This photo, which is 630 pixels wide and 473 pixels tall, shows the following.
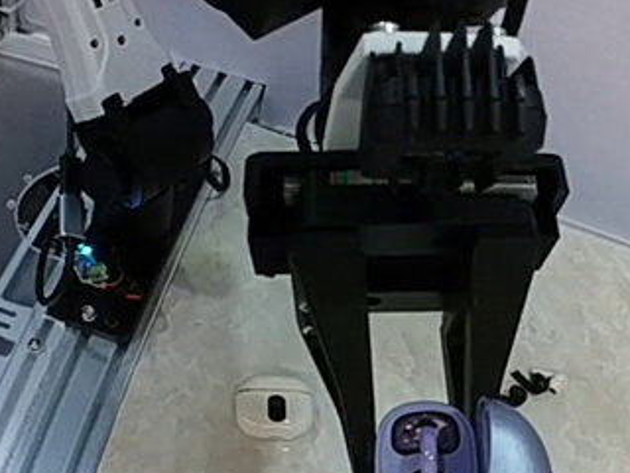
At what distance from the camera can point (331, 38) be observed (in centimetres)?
26.0

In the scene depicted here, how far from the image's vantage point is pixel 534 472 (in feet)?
0.480

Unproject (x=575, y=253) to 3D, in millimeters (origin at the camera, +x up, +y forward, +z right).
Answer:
(-16, 622, 254)

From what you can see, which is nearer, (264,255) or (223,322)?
(264,255)

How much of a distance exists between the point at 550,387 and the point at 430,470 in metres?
0.393

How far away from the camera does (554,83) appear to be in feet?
1.892

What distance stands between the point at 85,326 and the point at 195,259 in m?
0.108

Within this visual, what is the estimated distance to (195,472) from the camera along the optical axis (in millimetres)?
429

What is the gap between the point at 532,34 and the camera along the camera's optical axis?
54.5cm

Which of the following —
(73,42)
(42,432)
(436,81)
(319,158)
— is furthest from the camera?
(42,432)

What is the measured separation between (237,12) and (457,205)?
13.3 cm

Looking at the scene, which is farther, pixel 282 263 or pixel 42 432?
pixel 42 432

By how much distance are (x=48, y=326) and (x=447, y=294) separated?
13.75 inches

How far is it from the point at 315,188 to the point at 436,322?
36.9cm

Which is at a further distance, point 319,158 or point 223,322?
point 223,322

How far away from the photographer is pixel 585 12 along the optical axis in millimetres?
517

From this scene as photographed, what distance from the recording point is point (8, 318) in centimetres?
47.1

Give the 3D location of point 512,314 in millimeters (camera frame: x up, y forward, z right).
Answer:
(-22, 186, 57)

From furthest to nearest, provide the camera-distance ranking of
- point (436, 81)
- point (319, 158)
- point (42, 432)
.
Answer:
point (42, 432) → point (319, 158) → point (436, 81)

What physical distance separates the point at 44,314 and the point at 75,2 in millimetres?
227

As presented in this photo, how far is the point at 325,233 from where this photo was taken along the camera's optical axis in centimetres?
19.0

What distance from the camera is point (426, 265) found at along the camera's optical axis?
0.748 ft

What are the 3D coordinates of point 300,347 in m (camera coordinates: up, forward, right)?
(-0.084, 0.504, -0.012)
